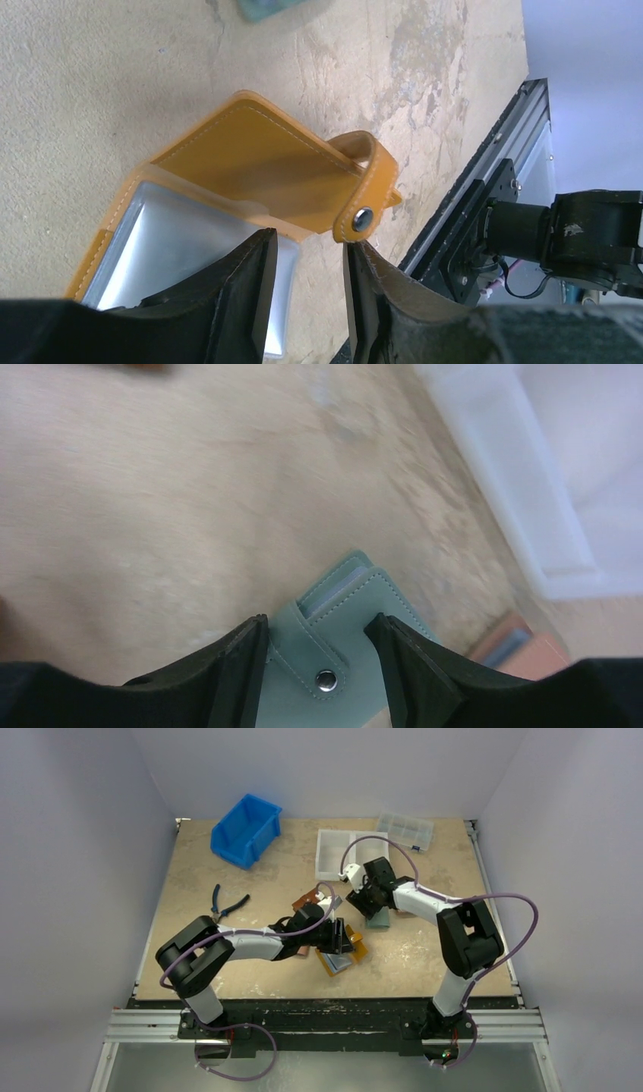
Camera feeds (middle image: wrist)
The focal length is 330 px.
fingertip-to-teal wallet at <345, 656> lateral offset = 1.0 cm to the right
